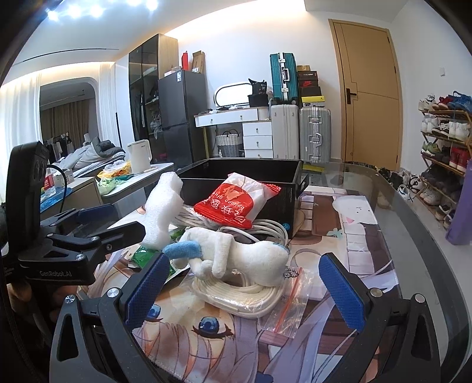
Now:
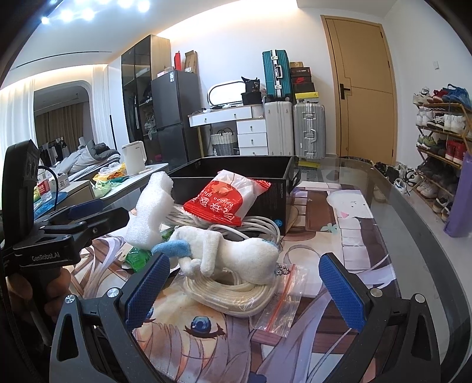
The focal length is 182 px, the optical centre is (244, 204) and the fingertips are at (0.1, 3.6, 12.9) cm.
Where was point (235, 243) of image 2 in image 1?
[247, 246]
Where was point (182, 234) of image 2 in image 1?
[193, 235]
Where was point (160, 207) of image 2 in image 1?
[170, 208]
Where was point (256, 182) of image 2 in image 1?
[267, 186]
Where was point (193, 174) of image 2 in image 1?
[204, 175]
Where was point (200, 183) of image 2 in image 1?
[210, 185]
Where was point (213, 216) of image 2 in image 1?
[224, 218]
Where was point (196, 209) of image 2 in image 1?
[206, 211]
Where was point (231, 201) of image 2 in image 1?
[242, 204]
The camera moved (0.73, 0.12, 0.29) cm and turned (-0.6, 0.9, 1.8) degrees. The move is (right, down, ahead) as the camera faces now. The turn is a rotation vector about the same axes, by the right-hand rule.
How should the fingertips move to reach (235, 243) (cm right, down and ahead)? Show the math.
Match in image 1: (247, 246)
Lens distortion: small
With the camera's turn undone = (247, 246) rotated by (0.6, -0.9, -1.8) degrees = (245, 244)
Shift in x = 245 − 235 = 10 px
Pixels from centre = 245 − 244 = 1 px
Depth = (focal length × move right − pixels from centre × move ahead) / shift = (182 × 0.73 − 1 × 0.29) / 10 = (132.86 − 0.29) / 10 = 132.57 / 10 = 13.3 cm
Right of the camera = (x − centre x) × depth / focal length = (235 − 244) × 13.3 / 182 = -0.7 cm
Down from the camera = (y − centre y) × depth / focal length = (243 − 204) × 13.3 / 182 = 2.9 cm
Offset = (right, down, depth) − fingertips = (-0.7, 2.9, 13.3) − (0.1, 3.6, 12.9) = (-0.8, -0.7, 0.4) cm
Is that point where the fingertips would close? maybe
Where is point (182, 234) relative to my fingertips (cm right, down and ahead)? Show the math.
Match in image 1: (193, 235)
Lens distortion: small
With the camera's turn undone = (193, 235) rotated by (0.6, -0.9, -1.8) degrees = (191, 235)
Shift in x = 191 − 182 = 9 px, too small to triangulate
Estimated depth ≈ 14.3 cm
Right of the camera ≈ -5.2 cm
Down from the camera ≈ 2.5 cm
Offset = (right, down, depth) − fingertips = (-5.2, 2.5, 14.3) − (0.1, 3.6, 12.9) = (-5.3, -1.1, 1.4) cm
Is that point where the fingertips would close? no
